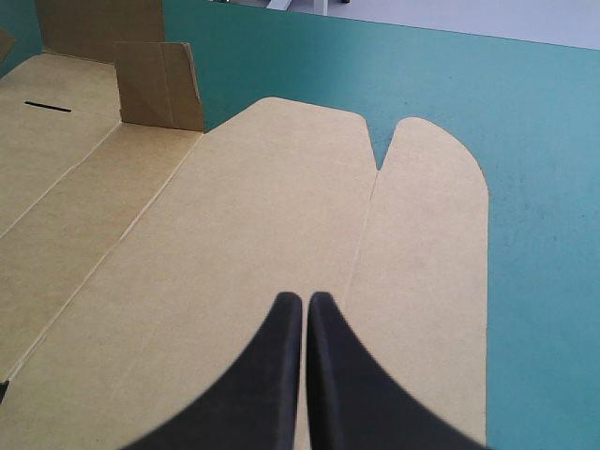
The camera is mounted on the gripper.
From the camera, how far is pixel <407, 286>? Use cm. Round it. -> 35 cm.
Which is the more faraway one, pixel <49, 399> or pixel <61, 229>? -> Pixel <61, 229>.
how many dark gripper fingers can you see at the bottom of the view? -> two fingers
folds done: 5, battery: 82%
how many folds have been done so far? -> 5 folds have been done so far.
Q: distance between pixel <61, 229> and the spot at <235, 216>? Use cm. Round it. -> 14 cm.
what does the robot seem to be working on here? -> it looks like it's folding a flat piece of cardboard into a box.
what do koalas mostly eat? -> koalas mostly eat eucalyptus leaves.
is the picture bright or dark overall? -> bright
